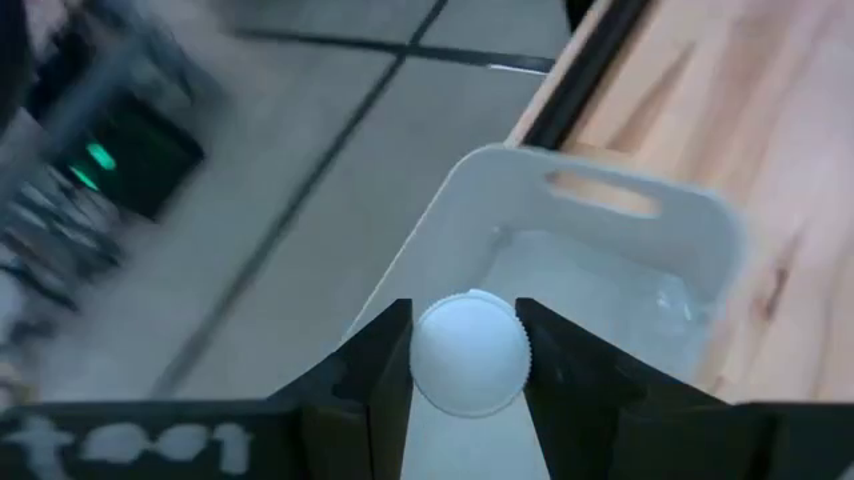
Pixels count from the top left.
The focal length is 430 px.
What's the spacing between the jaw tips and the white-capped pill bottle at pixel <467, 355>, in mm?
22 mm.
